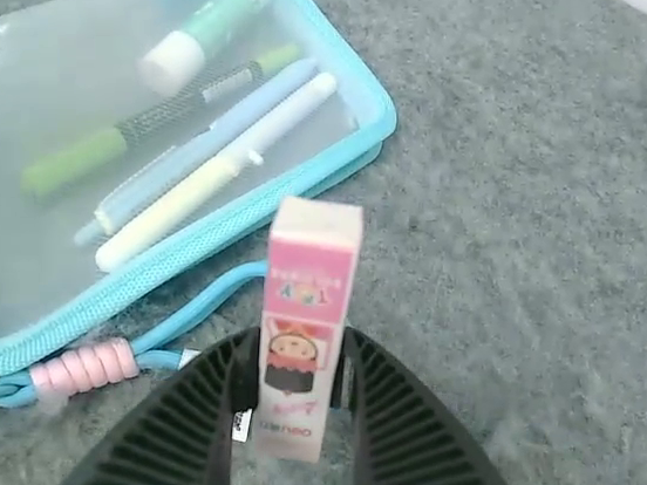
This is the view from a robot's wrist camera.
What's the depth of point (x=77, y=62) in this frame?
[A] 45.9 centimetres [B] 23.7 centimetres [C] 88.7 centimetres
B
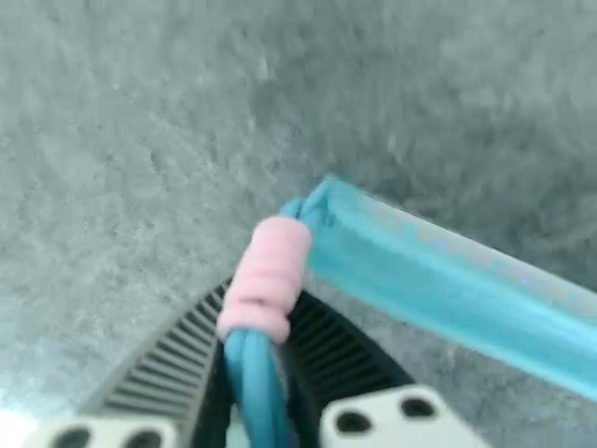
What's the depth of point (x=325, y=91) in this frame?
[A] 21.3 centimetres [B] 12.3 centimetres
A
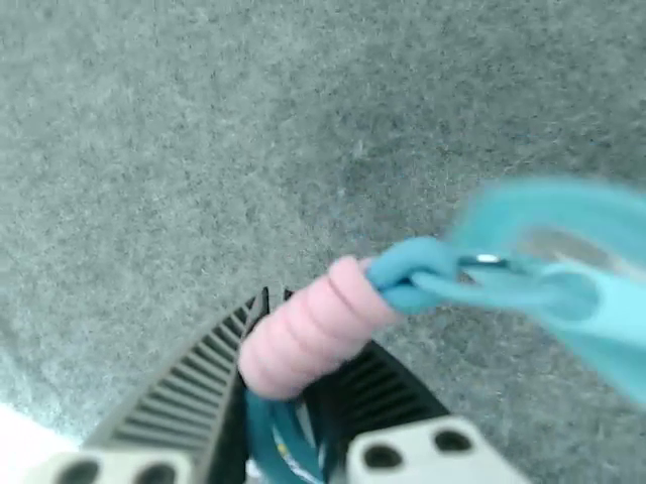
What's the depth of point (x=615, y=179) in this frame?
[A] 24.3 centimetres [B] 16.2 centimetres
A
